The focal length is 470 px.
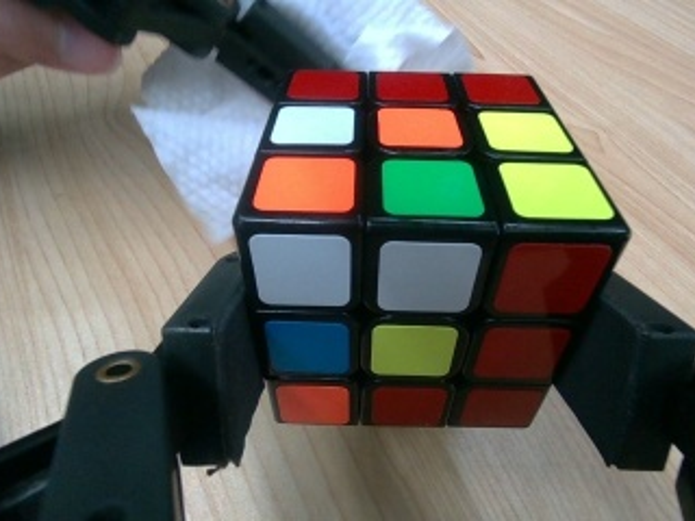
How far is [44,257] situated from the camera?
0.578 feet

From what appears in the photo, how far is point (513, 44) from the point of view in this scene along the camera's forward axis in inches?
10.36

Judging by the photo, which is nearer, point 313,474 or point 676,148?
point 313,474

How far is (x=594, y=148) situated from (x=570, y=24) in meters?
0.112

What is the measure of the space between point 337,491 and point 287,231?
9.7cm

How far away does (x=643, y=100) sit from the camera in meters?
0.234

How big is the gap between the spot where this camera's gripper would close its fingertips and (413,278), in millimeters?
46

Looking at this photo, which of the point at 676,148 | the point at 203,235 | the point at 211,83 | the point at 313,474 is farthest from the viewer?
the point at 676,148

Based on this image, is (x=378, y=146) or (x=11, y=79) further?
(x=11, y=79)

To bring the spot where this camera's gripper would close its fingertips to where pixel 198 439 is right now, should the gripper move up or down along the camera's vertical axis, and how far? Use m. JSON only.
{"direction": "down", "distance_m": 0.018}

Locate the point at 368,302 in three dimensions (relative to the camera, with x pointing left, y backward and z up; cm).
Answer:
(-0.3, -7.0, -0.6)

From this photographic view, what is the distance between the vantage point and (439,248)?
63 millimetres

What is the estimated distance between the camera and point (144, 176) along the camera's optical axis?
0.201m

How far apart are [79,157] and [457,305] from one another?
0.198 m

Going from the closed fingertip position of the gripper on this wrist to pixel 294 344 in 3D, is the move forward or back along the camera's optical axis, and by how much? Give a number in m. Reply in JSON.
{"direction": "back", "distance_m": 0.035}

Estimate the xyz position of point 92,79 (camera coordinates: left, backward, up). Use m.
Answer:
(0.130, -0.242, 0.093)

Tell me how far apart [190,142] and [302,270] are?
0.115 metres

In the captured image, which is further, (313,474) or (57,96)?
(57,96)

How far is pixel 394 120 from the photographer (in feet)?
0.263

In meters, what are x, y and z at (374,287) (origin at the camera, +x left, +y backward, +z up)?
(-0.004, -0.068, -0.004)

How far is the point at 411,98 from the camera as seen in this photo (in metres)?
0.085

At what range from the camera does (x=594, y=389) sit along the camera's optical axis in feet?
0.229

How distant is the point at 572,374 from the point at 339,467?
80 mm

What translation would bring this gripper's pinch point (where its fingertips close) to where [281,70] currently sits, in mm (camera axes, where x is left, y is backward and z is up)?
(31, -31, 64)

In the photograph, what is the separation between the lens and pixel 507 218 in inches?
2.46

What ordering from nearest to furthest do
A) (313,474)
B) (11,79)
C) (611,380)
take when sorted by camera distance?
(611,380) → (313,474) → (11,79)
